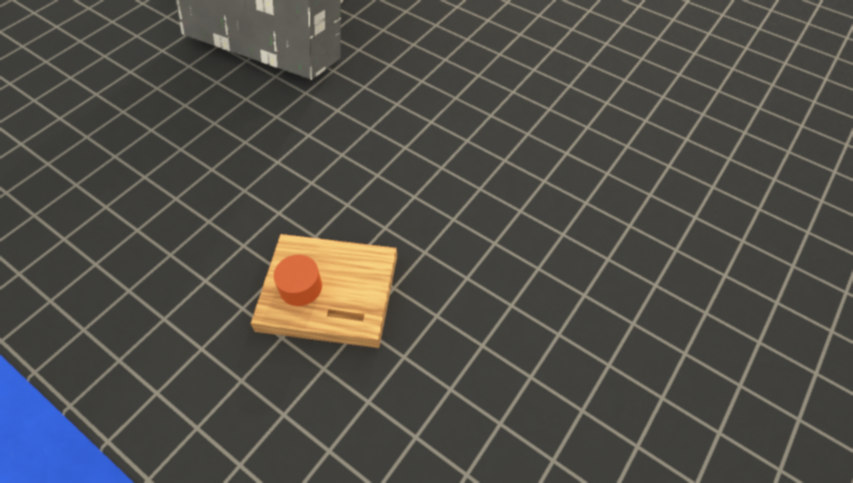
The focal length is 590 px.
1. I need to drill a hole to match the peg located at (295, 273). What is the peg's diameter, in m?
0.03 meters
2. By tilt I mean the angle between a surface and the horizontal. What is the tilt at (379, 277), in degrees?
0 degrees
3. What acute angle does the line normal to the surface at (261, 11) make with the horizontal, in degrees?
13 degrees
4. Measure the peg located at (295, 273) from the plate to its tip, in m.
0.02 meters
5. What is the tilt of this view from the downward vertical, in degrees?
34 degrees
